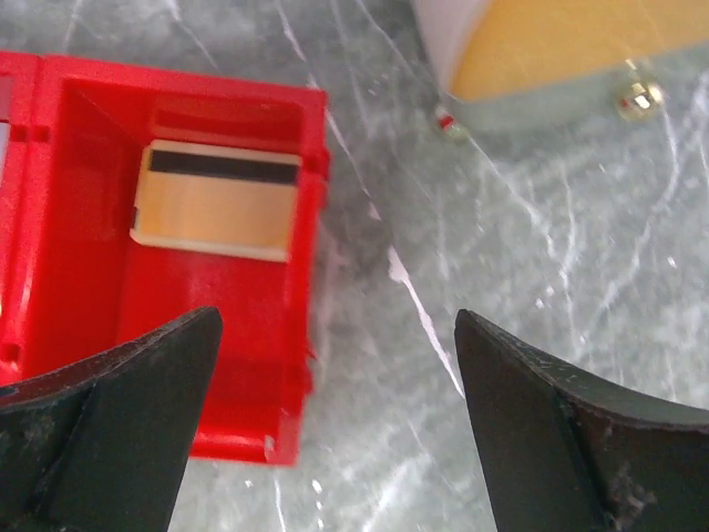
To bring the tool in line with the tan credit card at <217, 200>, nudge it left.
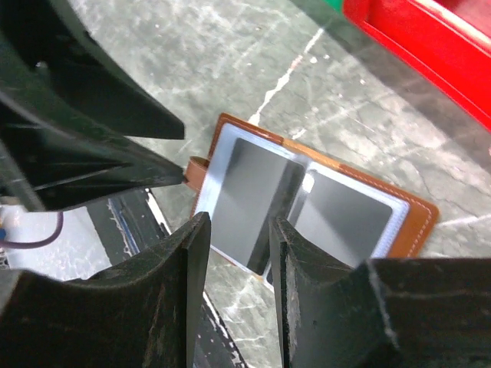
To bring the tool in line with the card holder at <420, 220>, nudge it right.
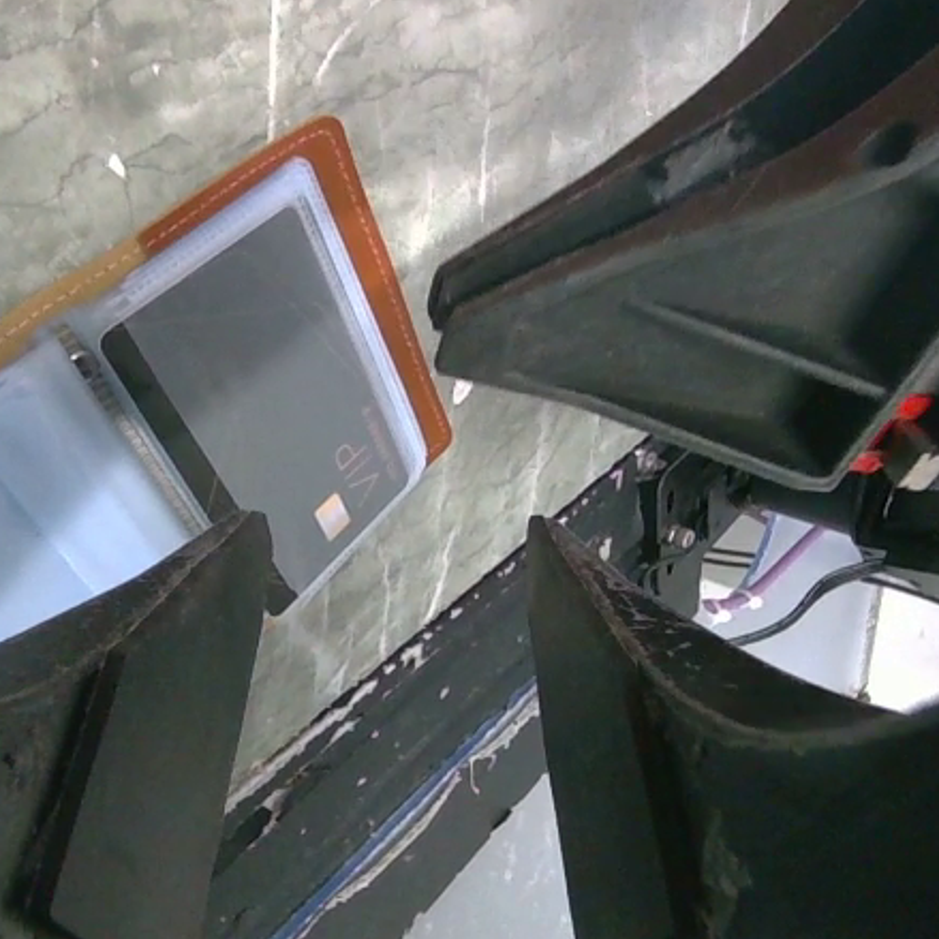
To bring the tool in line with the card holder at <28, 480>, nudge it left.
